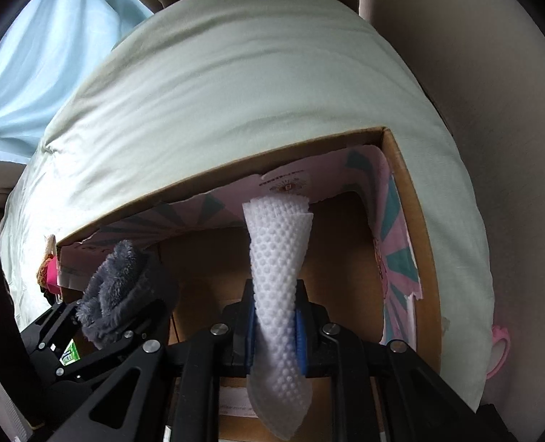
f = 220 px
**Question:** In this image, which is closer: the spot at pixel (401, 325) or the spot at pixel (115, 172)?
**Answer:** The spot at pixel (401, 325).

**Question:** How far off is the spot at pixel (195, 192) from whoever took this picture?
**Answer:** 12.3 cm.

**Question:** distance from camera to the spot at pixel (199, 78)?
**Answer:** 25.0 cm.

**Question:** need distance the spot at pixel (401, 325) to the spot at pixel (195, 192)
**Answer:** 15.3 cm.

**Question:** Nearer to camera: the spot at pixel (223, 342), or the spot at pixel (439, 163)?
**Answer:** The spot at pixel (223, 342).

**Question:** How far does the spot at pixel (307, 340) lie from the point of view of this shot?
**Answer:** 7.4 cm.

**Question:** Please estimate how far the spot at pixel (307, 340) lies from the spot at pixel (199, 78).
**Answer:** 32.3 cm.

